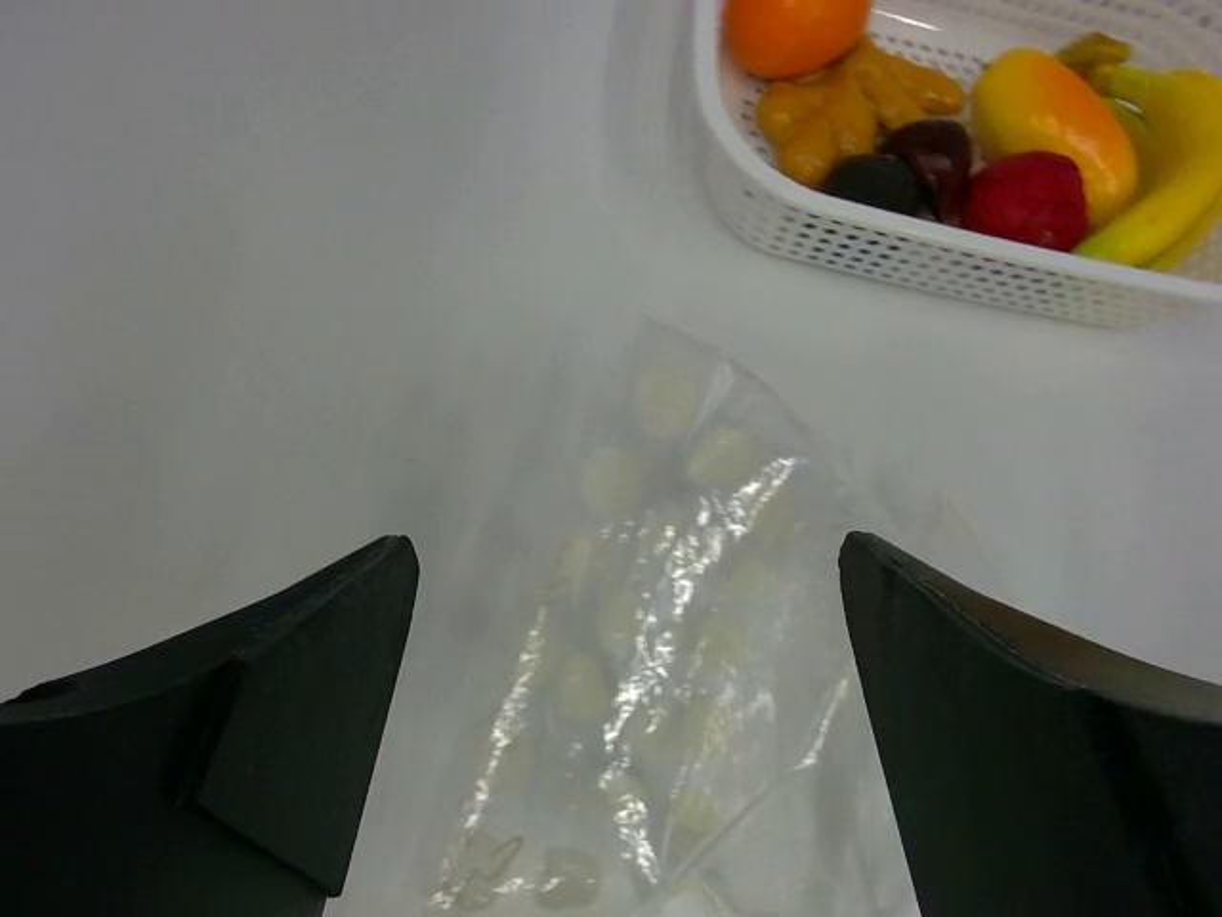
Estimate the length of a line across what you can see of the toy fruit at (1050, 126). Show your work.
Actual size ≈ 10.5 cm
Edge pixels: (977, 82), (1137, 179)
Size in the image = √((1137 − 977)² + (179 − 82)²) = 187 px
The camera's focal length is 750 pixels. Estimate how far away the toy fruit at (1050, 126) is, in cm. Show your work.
Distance = focal length × actual size / size in the image = 750 × 10.5 / 187 = 42.1 cm
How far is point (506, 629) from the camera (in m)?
0.359
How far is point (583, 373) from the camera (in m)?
0.396
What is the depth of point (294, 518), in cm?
35.8
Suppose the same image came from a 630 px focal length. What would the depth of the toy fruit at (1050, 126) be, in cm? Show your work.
Distance = focal length × actual size / size in the image = 630 × 10.5 / 187 = 35.4 cm
